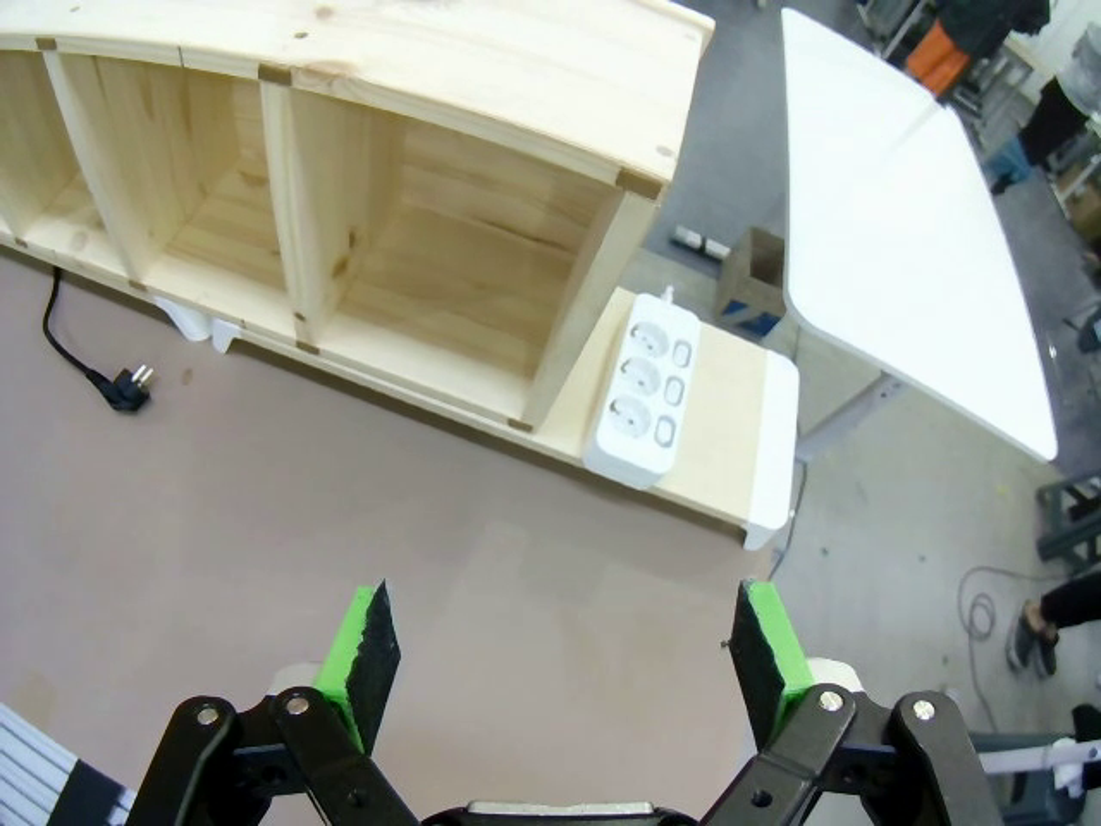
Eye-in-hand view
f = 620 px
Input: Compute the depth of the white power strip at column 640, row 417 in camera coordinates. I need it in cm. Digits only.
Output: 50.3
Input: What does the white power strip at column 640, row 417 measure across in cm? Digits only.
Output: 6.9
